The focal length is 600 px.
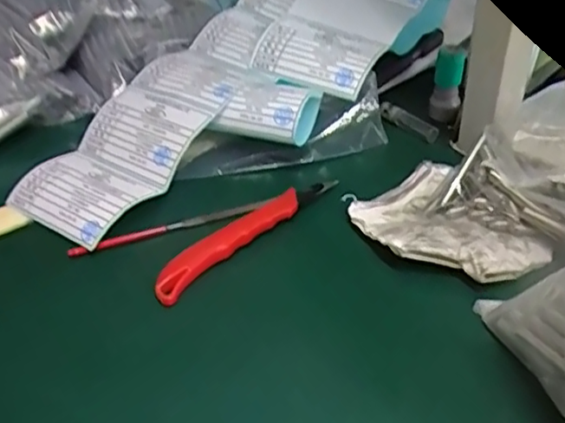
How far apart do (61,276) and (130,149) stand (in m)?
0.123

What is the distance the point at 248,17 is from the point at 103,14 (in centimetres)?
15.4

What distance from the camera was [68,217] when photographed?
1.362ft

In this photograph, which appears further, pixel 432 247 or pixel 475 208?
pixel 475 208

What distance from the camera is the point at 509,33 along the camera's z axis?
0.401 meters

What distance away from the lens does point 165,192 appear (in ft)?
1.414

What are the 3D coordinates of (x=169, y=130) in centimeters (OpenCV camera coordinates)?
(-8.6, -6.1, 45.6)

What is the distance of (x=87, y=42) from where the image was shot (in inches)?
23.81

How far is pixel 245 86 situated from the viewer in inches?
18.70

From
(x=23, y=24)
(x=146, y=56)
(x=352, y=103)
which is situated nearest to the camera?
(x=352, y=103)

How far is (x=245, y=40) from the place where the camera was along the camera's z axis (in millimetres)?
537

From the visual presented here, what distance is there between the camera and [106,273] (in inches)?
15.28

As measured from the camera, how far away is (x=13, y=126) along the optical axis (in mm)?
532

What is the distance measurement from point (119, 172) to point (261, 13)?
8.69 inches

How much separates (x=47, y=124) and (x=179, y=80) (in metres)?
0.146

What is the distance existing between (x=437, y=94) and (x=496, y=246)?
19.3cm

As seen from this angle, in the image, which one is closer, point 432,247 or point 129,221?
point 432,247

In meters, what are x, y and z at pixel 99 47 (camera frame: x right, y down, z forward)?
(-0.184, -0.165, 0.605)

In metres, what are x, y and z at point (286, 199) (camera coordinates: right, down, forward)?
(0.003, -0.008, 0.423)

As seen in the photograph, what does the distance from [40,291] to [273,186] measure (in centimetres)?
18.6

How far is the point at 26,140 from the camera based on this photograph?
1.785 ft

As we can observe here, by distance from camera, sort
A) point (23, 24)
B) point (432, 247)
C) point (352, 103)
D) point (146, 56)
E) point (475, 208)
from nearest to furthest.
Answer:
point (432, 247) < point (475, 208) < point (352, 103) < point (146, 56) < point (23, 24)
